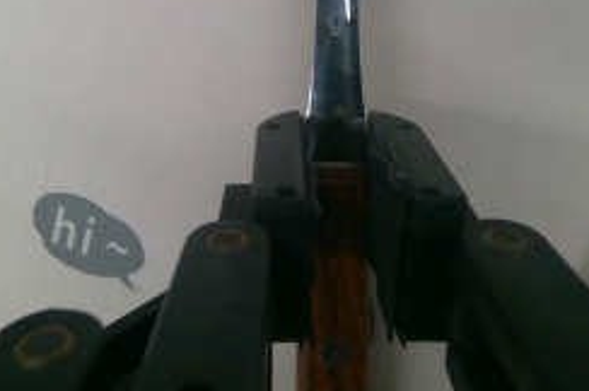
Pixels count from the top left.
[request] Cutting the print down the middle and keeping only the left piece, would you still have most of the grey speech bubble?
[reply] yes
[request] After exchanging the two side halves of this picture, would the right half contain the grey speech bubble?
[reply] yes
